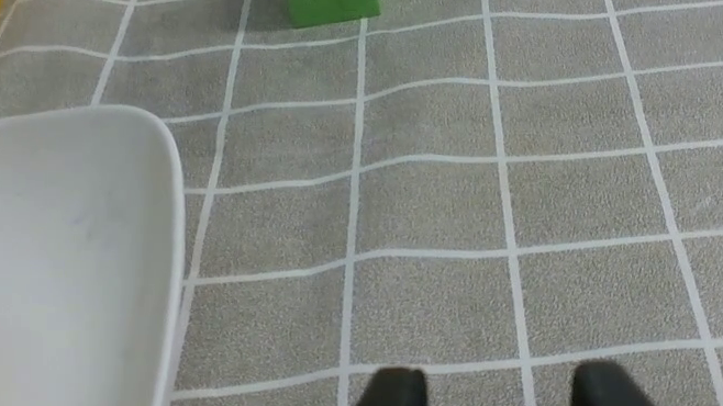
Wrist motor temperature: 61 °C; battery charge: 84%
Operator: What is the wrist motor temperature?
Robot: 61 °C
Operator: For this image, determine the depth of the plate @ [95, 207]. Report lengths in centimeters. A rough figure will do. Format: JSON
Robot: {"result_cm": 32}
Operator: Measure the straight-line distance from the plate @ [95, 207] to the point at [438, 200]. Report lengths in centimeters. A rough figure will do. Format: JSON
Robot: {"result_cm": 11}
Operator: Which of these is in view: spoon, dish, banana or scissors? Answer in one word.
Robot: Dish
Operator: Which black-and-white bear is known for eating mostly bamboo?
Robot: The giant panda is known for eating mostly bamboo.
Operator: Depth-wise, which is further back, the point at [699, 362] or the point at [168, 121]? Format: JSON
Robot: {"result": "point at [168, 121]"}
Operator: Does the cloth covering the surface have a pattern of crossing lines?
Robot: Yes, pale lines cross the cloth to form a grid.
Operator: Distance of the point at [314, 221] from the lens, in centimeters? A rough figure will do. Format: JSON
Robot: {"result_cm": 32}
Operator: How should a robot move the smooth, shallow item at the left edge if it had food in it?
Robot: Slowly, keeping it level
